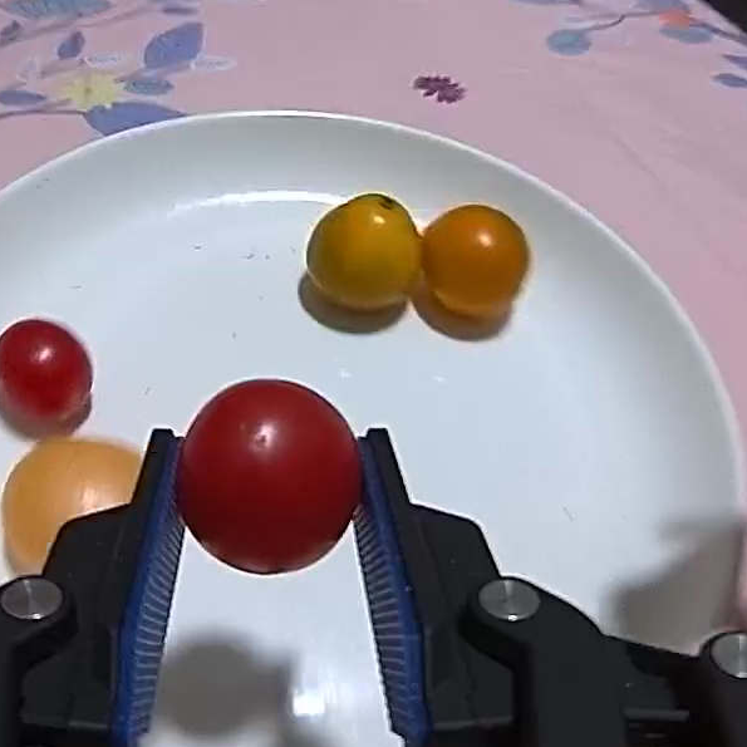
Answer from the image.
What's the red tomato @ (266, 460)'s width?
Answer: Somewhere near 2.7 cm.
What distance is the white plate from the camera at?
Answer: I'd estimate 23.1 cm.
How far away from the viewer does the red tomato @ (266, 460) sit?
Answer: 10.6 cm from the camera.
